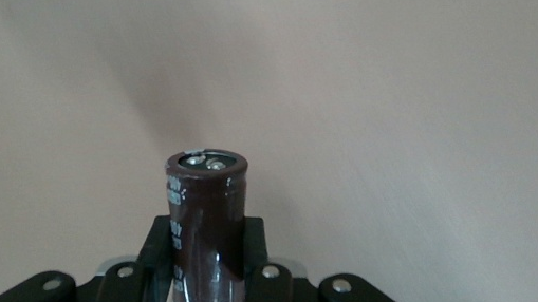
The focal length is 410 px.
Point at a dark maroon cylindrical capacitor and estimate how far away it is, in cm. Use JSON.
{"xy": [205, 177], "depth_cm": 13.6}
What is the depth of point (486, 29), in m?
0.223
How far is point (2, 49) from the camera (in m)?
0.252
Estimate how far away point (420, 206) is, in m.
0.241
